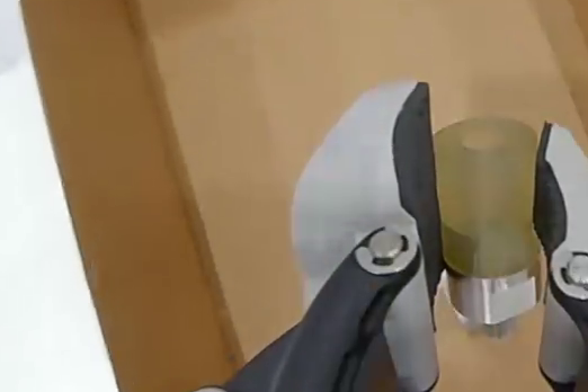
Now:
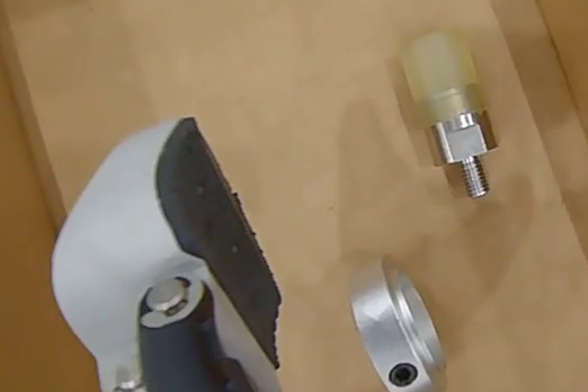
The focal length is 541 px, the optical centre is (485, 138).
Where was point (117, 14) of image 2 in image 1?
[234, 26]
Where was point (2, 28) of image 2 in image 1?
[145, 40]
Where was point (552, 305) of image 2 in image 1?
out of view
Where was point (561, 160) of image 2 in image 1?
out of view
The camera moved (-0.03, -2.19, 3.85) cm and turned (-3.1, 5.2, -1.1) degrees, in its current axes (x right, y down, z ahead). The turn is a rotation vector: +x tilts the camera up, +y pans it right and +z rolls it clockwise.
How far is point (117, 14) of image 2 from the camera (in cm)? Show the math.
Match in image 1: (234, 26)
Lens distortion: too large to triangulate
Depth by eye ~ 19.9 cm
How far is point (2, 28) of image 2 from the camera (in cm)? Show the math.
Match in image 1: (145, 40)
Lens distortion: too large to triangulate
Depth by eye ~ 19.5 cm
